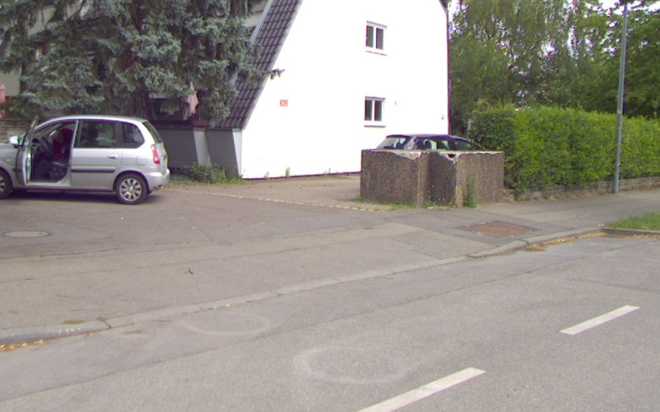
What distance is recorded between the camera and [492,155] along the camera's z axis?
14989 mm

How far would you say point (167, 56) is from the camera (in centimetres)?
1451

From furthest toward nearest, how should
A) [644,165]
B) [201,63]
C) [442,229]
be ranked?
1. [644,165]
2. [201,63]
3. [442,229]

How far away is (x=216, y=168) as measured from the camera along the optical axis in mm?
19286

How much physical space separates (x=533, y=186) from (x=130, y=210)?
969 cm

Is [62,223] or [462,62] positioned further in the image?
[462,62]

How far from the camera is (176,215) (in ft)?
35.7

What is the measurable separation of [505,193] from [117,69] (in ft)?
29.9

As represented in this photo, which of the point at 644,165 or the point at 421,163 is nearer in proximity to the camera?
the point at 421,163

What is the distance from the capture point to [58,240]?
798cm

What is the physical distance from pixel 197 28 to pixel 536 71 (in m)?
27.0

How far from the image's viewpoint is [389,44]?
26.5 meters

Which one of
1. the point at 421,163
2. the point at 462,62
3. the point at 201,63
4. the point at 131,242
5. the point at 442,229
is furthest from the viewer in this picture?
the point at 462,62

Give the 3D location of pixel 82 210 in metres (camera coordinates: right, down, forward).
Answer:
(-4.13, 0.11, 10.74)

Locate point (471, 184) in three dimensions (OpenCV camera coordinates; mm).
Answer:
(2835, -447, 14377)

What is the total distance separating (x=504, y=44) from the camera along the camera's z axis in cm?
3495

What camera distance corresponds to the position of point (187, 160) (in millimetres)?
19890

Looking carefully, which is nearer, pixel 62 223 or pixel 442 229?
pixel 62 223

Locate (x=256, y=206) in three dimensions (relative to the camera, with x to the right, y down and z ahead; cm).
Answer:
(-139, 0, 1247)

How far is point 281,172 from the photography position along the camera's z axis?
21.2 metres

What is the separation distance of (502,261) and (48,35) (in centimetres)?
1323

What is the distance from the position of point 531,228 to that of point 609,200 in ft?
20.3

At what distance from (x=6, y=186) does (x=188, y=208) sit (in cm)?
353
